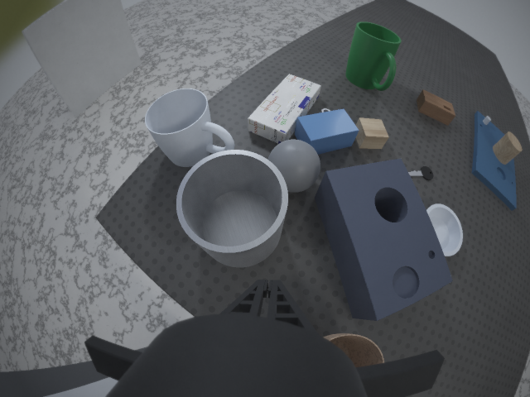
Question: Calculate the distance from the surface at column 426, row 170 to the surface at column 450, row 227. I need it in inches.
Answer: 3.5

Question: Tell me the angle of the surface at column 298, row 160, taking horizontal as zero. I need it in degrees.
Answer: 22

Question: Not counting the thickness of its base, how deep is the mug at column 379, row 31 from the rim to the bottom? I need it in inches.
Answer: 3.9

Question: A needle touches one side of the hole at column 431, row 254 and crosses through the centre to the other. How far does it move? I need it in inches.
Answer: 0.3

